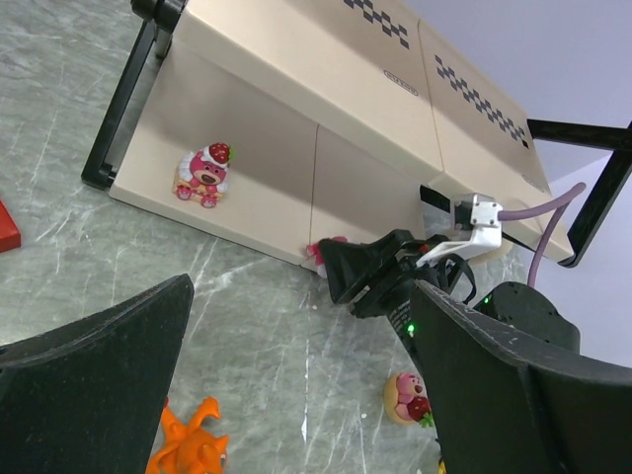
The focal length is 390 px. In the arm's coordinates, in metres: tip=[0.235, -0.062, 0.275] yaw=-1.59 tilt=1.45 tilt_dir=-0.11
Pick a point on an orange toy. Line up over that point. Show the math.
Orange toy: pixel (192, 451)
Spot straight below the gripper: (128, 384)
Error right in the picture ≈ 0.048 m
Error up in the picture ≈ -0.050 m
Picture right, in the arm's axes = (cos(yaw), sin(yaw)) = (cos(-1.59), sin(-1.59)) = (-0.019, -1.000)
Picture up, in the arm's axes = (-sin(yaw), cos(yaw)) = (1.000, -0.019)
Move = error right · picture right + error up · picture up = 0.048 · (-0.019, -1.000) + (-0.050) · (1.000, -0.019) = (-0.051, -0.047) m
New position = tip + move = (0.235, -0.062) + (-0.051, -0.047) = (0.184, -0.109) m
Distance to move = √((-0.051)² + (-0.047)²) = 0.069 m
Lined up already (within 0.02 m)? 0.069 ≥ 0.02, so no
